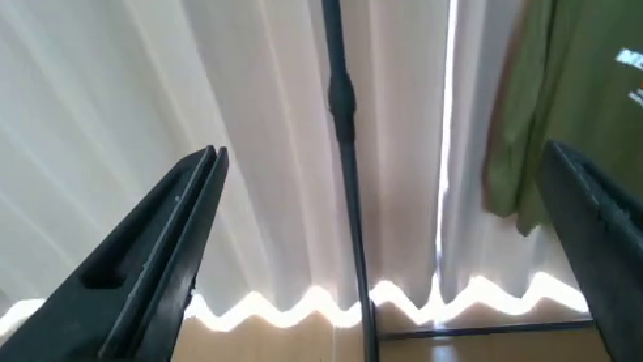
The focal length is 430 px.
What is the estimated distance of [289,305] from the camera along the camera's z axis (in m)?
1.19

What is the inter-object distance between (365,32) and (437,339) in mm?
841

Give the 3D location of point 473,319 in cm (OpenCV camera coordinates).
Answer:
(40.9, 37.3, 111.5)

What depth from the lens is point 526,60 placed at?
0.61 m

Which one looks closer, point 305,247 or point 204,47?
point 204,47

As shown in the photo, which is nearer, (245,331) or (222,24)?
(222,24)

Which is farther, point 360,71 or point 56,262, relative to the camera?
point 56,262

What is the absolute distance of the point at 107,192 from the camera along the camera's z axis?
0.91m

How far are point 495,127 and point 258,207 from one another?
1.647ft

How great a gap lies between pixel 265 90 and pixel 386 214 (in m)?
0.40

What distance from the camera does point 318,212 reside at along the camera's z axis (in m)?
0.94

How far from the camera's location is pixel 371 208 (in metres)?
0.93

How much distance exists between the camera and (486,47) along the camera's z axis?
0.62m

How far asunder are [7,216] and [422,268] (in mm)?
964

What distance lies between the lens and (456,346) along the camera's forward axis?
1086mm

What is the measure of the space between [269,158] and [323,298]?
536 mm

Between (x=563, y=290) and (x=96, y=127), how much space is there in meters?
1.15

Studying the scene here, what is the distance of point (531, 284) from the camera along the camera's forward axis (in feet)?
3.54

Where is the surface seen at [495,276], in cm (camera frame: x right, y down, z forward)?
(45.2, 24.7, 107.0)

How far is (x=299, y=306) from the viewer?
119.8 centimetres

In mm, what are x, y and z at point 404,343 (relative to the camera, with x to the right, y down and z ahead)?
(221, 431, 1117)
